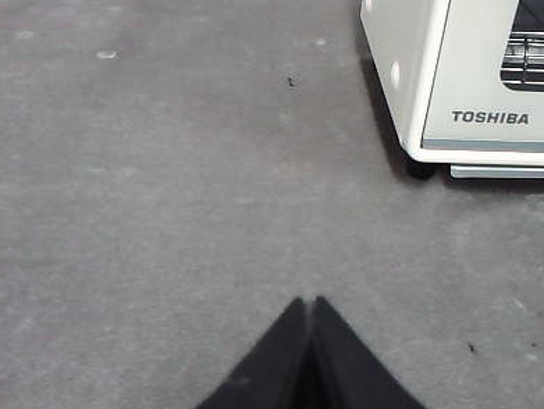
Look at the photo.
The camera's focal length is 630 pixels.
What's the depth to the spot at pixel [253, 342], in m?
0.271 metres.
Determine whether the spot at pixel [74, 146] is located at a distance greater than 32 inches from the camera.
Nope.
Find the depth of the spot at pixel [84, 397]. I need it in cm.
24.9 centimetres.
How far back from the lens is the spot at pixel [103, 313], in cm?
28.2 centimetres.
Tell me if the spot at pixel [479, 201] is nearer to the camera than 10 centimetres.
Nope.
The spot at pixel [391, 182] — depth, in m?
0.367 metres.
